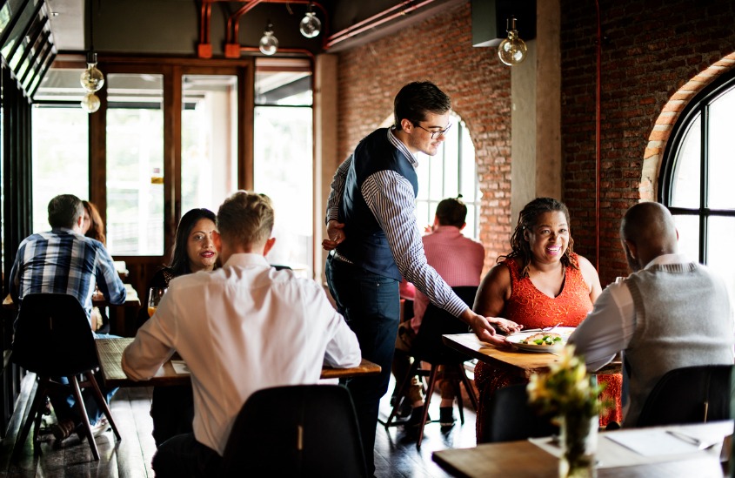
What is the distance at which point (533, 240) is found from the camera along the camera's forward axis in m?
4.09

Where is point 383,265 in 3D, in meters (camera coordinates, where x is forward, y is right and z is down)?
(3.90, 0.07, 0.12)

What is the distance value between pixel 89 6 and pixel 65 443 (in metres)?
5.47

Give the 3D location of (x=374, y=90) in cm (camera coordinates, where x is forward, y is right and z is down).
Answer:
(920, 8, -160)

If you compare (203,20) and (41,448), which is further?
(203,20)

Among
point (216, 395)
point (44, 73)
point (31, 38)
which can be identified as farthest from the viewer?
point (44, 73)

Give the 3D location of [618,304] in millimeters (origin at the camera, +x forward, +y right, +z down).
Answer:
(2770, 816, 212)

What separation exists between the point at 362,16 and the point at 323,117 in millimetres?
1693

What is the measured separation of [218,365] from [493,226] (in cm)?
494

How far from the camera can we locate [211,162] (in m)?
10.2

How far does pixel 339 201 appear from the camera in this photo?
13.8 feet

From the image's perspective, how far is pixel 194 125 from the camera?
998cm

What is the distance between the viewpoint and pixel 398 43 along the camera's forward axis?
8.61 m

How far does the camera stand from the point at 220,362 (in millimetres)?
2371

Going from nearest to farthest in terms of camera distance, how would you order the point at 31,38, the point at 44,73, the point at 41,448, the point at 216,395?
the point at 216,395, the point at 41,448, the point at 31,38, the point at 44,73

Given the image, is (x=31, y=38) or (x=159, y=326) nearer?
(x=159, y=326)

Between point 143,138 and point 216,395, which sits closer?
point 216,395

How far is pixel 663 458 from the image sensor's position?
203 cm

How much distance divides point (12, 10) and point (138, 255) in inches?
187

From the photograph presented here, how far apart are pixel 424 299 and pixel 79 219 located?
2.30m

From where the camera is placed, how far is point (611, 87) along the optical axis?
18.2 feet

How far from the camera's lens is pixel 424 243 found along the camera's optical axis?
19.7 feet

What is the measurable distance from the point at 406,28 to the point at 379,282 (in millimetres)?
5119
